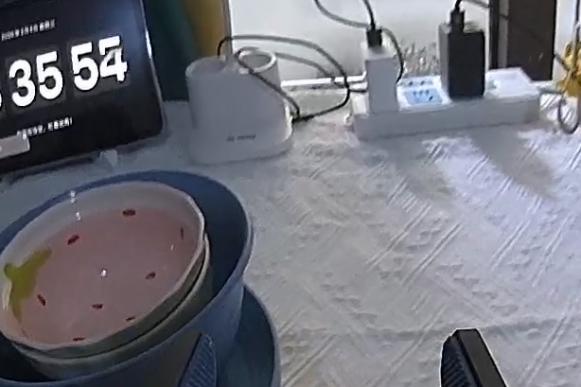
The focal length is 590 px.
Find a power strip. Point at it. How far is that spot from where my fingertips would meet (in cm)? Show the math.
Where the fingertips would meet: at (331, 349), depth ≈ 12.9 cm
Power strip: at (511, 101), depth ≈ 54.1 cm
Forward = object depth - fingertip depth = 54.1 - 12.9 = 41.2 cm
Right of the fingertips ≈ 17.7 cm
Down from the fingertips ≈ -12.0 cm
Total distance = √(forward² + right² + down²) = √(41.2² + 17.7² + (-12.0)²) = 46.4 cm
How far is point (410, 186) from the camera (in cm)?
47.9
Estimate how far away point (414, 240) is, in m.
0.423
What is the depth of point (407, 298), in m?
0.375
